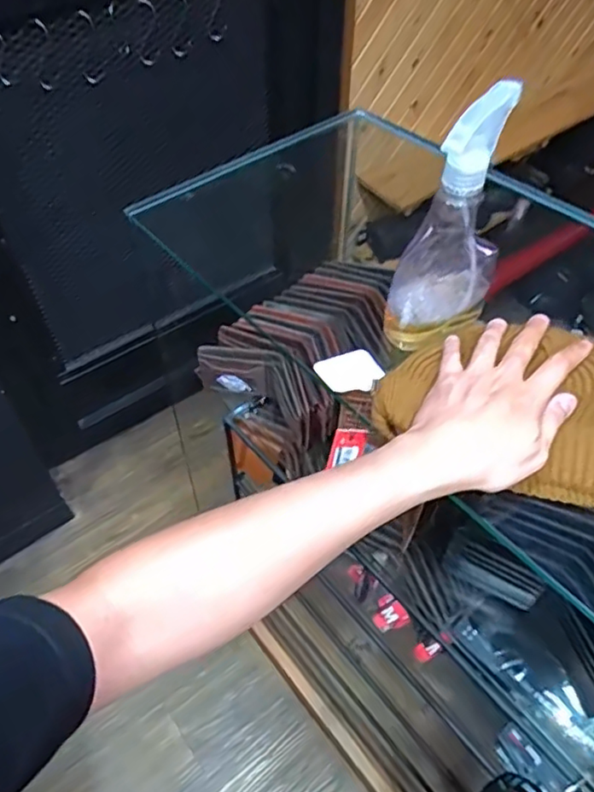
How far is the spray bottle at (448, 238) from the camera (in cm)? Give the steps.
Opposite edges: (516, 80), (415, 349)
Actual size ≈ 24.2 cm
Size in pixels = √((516 − 415)² + (349 − 80)²) = 287 px
Focal length ≈ 590 px
Distance = focal length × actual size ÷ size in pixels = 590 × 24.2 ÷ 287 = 49.7 cm
